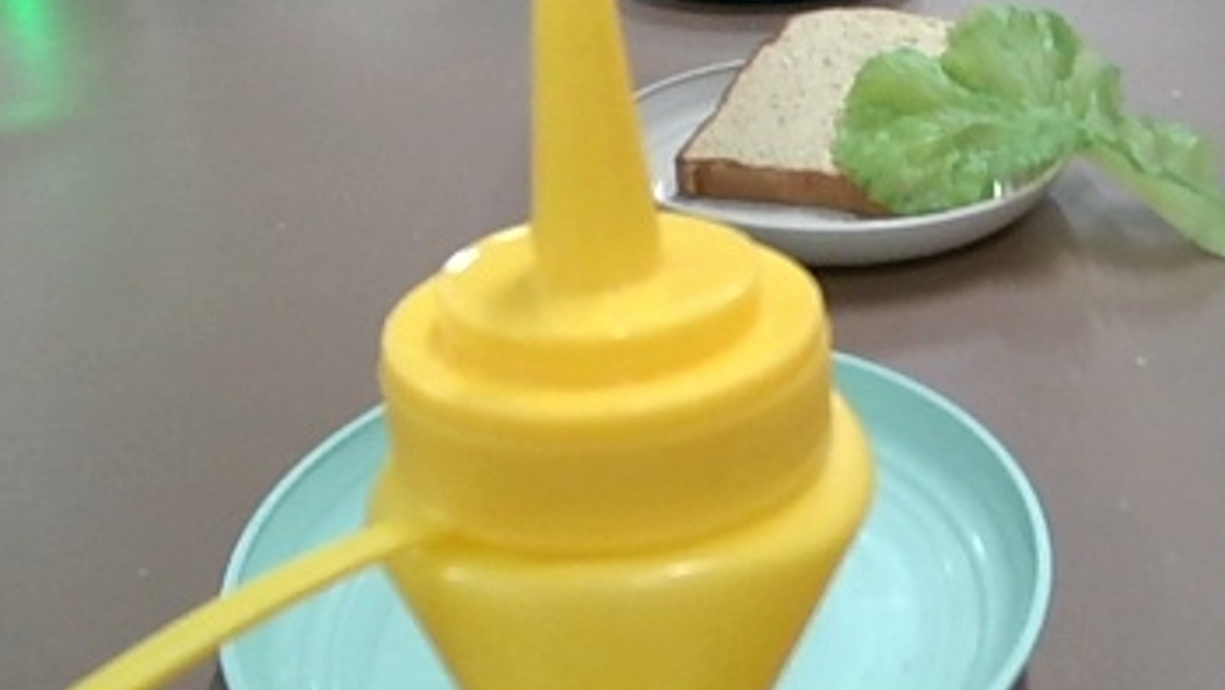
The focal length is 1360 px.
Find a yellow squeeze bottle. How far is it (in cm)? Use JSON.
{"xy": [628, 471], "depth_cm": 10.6}
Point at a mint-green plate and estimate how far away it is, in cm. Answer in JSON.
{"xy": [915, 646], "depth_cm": 32.6}
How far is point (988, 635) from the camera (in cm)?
31.9
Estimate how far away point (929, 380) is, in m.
0.445
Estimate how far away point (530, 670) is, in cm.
11.0
